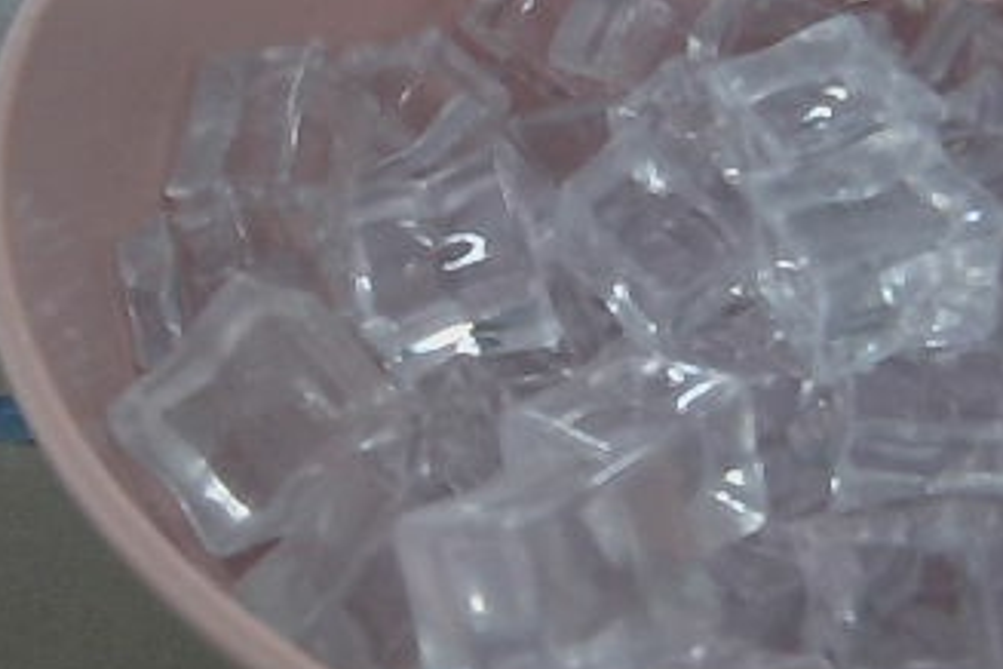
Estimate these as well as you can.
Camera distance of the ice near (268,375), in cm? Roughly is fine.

17

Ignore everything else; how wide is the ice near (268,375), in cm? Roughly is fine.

3

